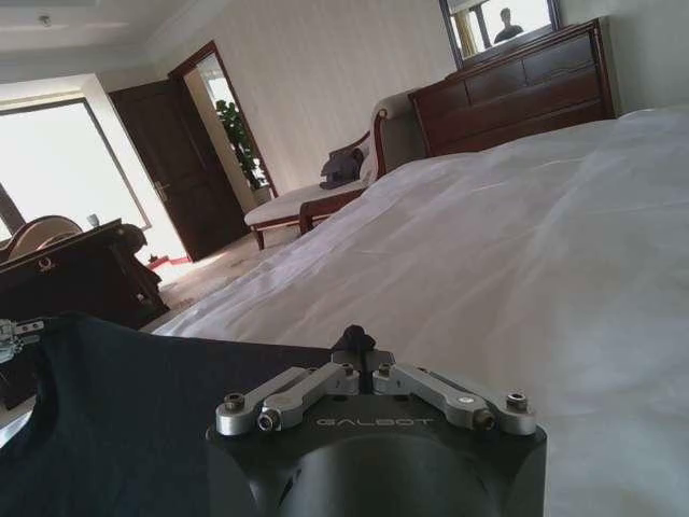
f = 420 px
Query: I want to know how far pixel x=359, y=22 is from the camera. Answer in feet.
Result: 10.9ft.
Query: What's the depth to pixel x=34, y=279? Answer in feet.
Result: 8.9ft.
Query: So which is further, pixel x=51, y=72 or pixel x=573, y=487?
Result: Pixel x=51, y=72.
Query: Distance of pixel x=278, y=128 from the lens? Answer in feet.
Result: 14.0ft.
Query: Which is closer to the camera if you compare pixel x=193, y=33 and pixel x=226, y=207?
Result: Pixel x=193, y=33.
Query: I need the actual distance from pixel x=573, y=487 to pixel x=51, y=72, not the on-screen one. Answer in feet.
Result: 17.1ft.
